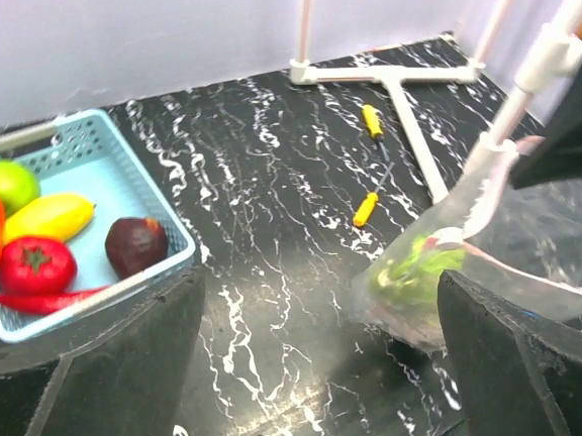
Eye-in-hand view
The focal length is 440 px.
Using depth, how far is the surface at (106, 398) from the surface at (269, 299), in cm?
approximately 49.6 cm

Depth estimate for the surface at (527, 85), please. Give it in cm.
approximately 45.7 cm

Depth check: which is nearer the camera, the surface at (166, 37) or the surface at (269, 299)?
the surface at (269, 299)

